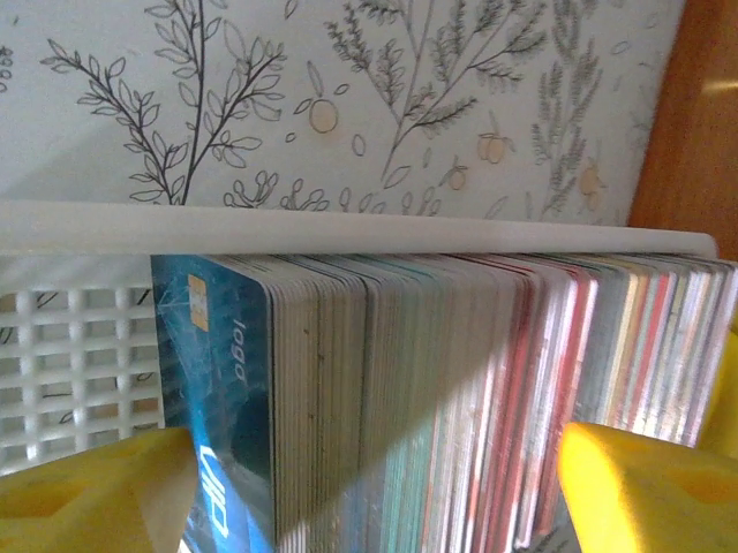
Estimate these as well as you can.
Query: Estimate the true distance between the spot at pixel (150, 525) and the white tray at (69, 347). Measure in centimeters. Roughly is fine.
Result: Approximately 5cm.
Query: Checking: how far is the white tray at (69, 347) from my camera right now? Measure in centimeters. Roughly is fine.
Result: 10cm or so.
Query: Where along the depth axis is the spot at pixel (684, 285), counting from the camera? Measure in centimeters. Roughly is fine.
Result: Roughly 15cm from the viewpoint.
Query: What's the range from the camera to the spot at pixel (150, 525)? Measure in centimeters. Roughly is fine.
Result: Somewhere near 8cm.
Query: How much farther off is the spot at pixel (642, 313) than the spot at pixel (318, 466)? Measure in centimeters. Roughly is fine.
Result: Approximately 5cm.
